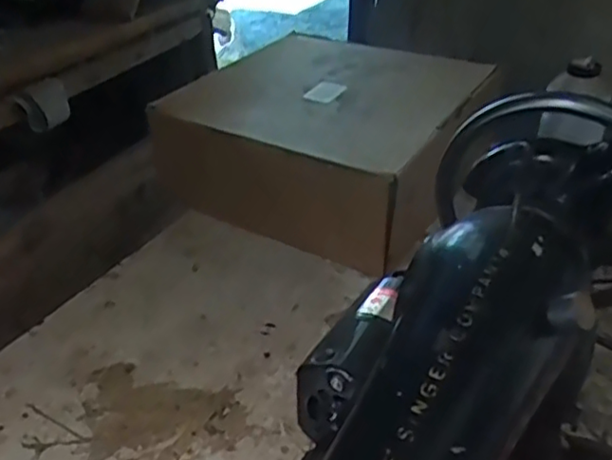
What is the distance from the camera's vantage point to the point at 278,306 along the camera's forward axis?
1.681 feet

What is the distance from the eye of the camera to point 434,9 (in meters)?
0.778

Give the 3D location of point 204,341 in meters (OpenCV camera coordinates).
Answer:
(-0.077, 0.085, 0.486)

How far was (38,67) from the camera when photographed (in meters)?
0.568

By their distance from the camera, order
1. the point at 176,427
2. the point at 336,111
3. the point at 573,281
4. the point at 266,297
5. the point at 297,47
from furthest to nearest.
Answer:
1. the point at 297,47
2. the point at 336,111
3. the point at 266,297
4. the point at 176,427
5. the point at 573,281

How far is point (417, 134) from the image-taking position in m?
0.537

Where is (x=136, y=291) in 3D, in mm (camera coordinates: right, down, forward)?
(-142, 51, 534)

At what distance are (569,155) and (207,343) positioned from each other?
29.0cm

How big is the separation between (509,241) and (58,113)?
46.0 cm

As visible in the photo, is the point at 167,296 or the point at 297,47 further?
the point at 297,47

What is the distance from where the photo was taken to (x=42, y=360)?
1.547ft

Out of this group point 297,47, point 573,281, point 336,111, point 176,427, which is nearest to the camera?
point 573,281

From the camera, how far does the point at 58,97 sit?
0.588 metres

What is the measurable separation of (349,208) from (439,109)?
0.424ft

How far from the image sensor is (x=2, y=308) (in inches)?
23.91

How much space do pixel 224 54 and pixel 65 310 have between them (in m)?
0.798

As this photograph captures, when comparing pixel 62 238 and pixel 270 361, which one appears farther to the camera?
pixel 62 238

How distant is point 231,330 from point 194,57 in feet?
1.398

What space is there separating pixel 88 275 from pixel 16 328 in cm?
8.7

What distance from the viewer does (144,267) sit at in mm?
559

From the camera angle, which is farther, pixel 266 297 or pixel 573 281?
pixel 266 297

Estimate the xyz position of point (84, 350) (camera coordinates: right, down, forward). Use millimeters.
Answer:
(-166, 90, 480)

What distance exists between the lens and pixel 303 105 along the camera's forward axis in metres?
0.605
